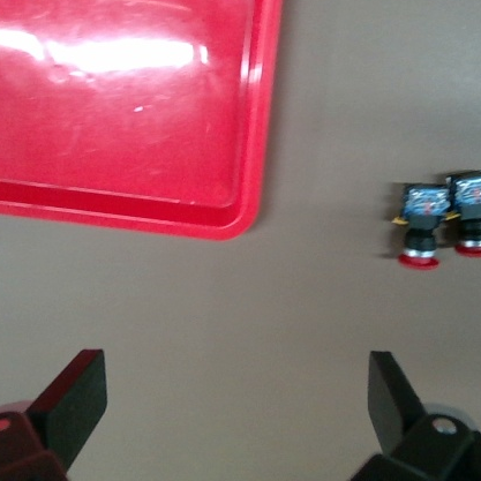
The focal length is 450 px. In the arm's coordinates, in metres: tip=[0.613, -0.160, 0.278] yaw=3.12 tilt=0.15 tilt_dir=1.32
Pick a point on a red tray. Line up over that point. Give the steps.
Red tray: at (85, 68)
Going straight down, the gripper lands at: (264, 206)
Error right in the picture ≈ -0.161 m
Error up in the picture ≈ 0.132 m
Picture right, in the arm's axes = (cos(yaw), sin(yaw)) = (cos(3.12), sin(3.12)) = (-1.000, 0.022)
Picture up, in the arm's axes = (-sin(yaw), cos(yaw)) = (-0.022, -1.000)
Move = error right × picture right + error up × picture up = -0.161 × (-1.000, 0.022) + 0.132 × (-0.022, -1.000) = (0.158, -0.136) m
Target = tip + move = (0.613, -0.160) + (0.158, -0.136) = (0.771, -0.296) m
Distance to move = √(0.158² + (-0.136)²) = 0.208 m
Lined up to begin with (within 0.02 m)? 0.208 ≥ 0.02, so no
